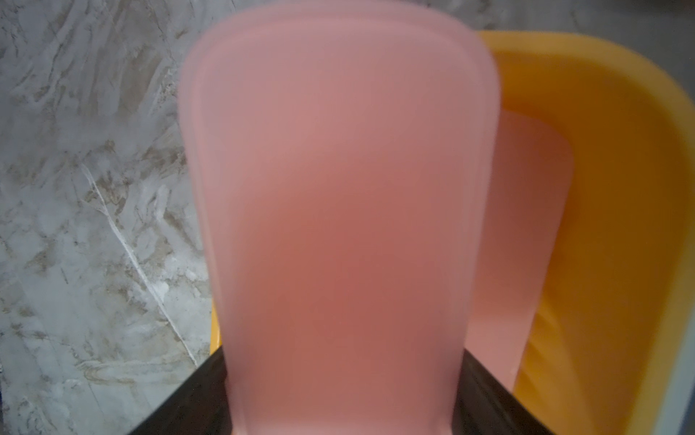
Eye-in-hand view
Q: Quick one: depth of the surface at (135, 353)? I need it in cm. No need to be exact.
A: The depth is 23 centimetres.
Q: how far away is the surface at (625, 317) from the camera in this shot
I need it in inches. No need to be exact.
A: 3 inches.
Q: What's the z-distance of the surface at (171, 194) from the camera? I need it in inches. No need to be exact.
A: Roughly 8 inches from the viewpoint.
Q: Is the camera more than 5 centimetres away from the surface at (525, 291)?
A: yep
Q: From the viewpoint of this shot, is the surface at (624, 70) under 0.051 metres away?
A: nope
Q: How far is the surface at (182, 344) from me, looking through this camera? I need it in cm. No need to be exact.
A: I'd say 22 centimetres.
